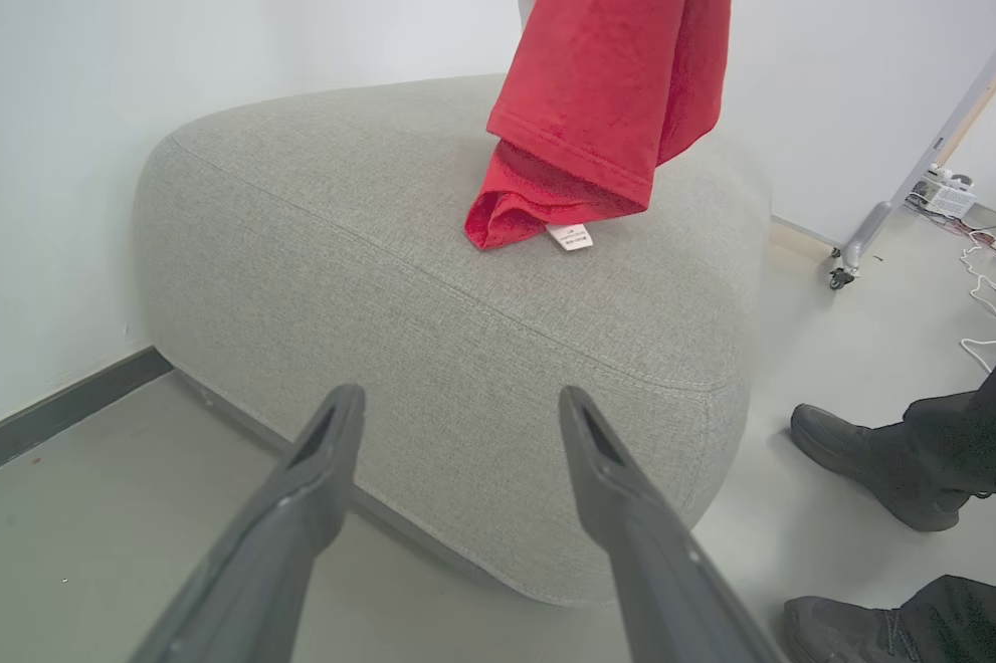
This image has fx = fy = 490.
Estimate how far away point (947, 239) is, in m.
2.17
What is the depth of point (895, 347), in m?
1.19
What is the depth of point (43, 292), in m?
0.45
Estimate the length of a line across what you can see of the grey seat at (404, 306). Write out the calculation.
Physical size ≈ 52.9 cm
Edge pixels: (133, 233), (749, 400)
Size in the image = √((749 - 133)² + (400 - 233)²) = 638 px
